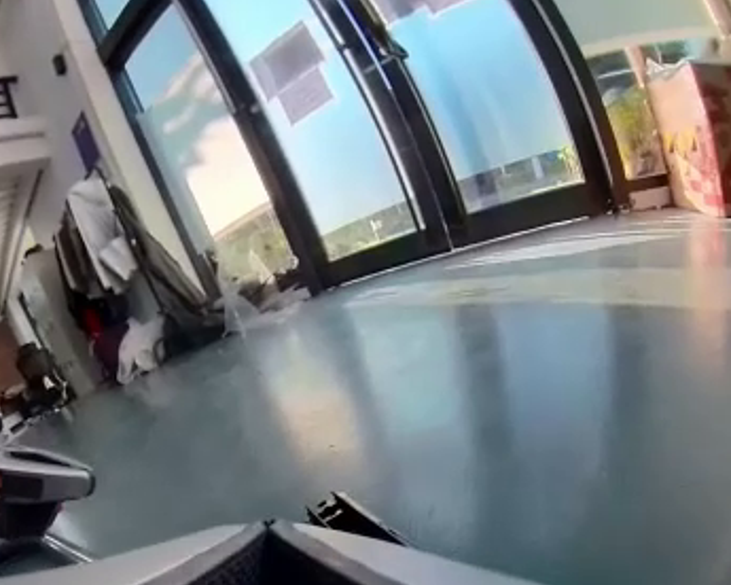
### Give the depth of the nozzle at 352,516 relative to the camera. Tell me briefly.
The nozzle at 352,516 sits 22.2 centimeters from the camera.

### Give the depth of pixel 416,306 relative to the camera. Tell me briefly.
Pixel 416,306 sits 98.8 centimeters from the camera.

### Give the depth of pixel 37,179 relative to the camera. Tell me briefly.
Pixel 37,179 sits 224.5 centimeters from the camera.

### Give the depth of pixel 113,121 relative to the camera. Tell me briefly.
Pixel 113,121 sits 191.2 centimeters from the camera.

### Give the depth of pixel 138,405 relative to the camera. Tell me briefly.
Pixel 138,405 sits 96.6 centimeters from the camera.

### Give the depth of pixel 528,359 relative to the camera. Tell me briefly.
Pixel 528,359 sits 49.8 centimeters from the camera.

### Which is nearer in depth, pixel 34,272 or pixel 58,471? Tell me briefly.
Between pixel 34,272 and pixel 58,471, the one closer to the camera is pixel 58,471.

